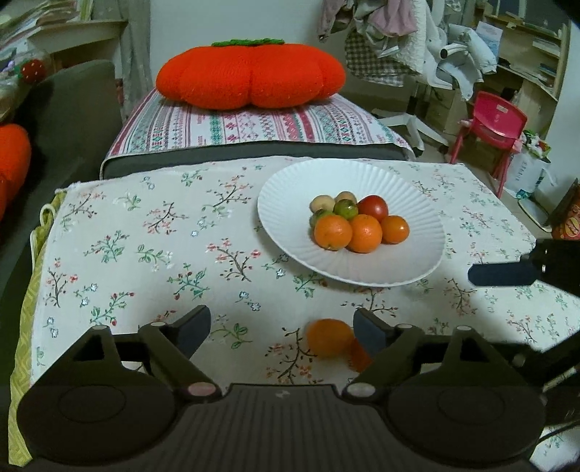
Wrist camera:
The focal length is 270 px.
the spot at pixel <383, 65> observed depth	955 millimeters
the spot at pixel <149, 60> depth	1357 millimeters
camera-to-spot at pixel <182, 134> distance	371 millimeters
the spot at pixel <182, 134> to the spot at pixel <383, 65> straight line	1066 millimeters
